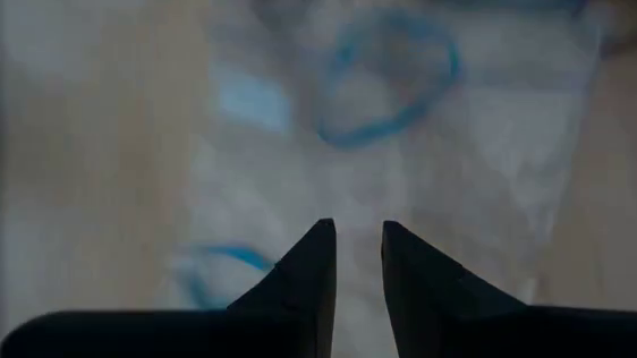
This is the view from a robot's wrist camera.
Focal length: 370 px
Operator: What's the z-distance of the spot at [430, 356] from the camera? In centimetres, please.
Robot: approximately 6.7 centimeters
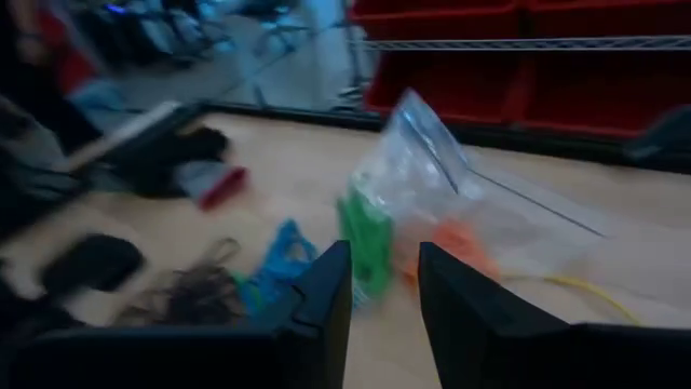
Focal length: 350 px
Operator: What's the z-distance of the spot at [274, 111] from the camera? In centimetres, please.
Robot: approximately 64.5 centimeters
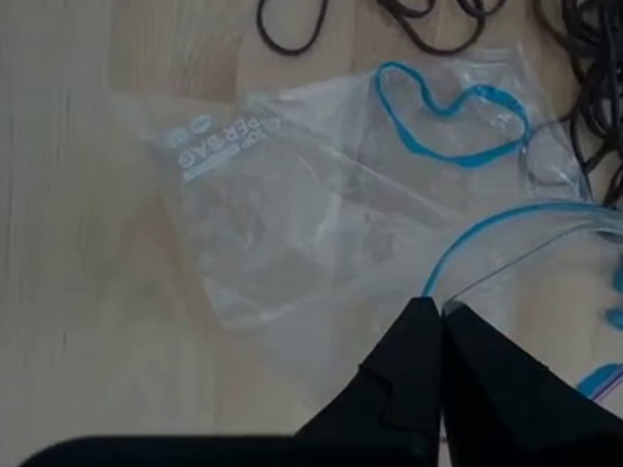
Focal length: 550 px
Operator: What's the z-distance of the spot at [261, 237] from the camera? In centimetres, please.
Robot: approximately 21.2 centimeters
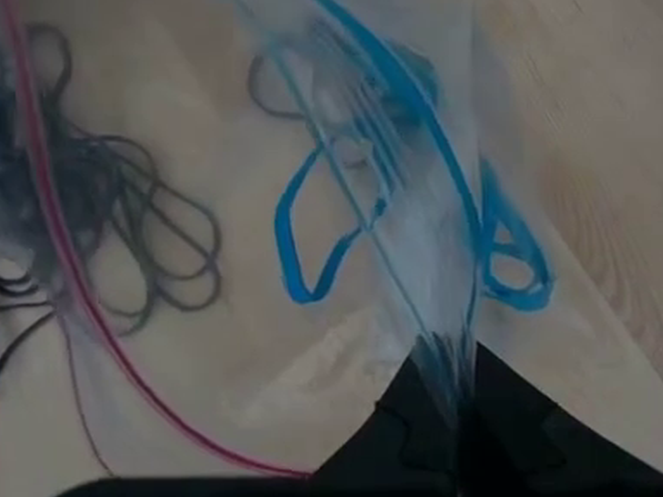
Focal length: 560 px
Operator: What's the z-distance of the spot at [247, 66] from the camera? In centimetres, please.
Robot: approximately 24.2 centimeters
